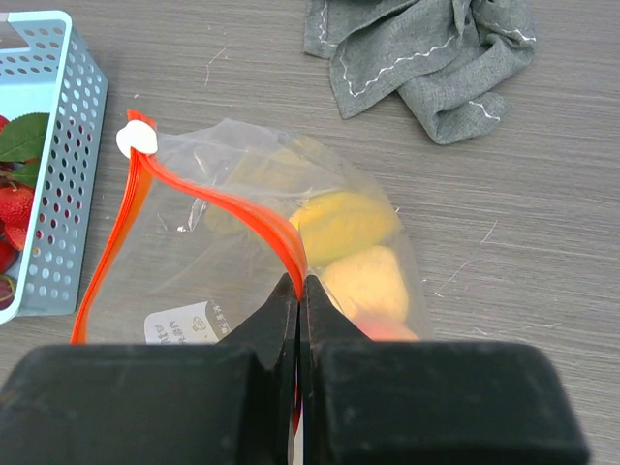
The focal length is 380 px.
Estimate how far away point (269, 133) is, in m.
0.404
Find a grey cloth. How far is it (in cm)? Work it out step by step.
Location: (440, 52)
Edges: (330, 72), (516, 72)
Apparent span = 516 - 330 = 186 px
Real span: about 19.2 cm
Depth = focal length * real span / apparent span = 380 * 19.2 / 186 = 39.2 cm
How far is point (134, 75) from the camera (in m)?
0.438
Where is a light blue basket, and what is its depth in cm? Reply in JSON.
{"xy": [35, 86], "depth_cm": 43.7}
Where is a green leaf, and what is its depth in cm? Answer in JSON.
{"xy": [22, 138], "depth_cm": 31.7}
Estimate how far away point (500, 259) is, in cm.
35.6
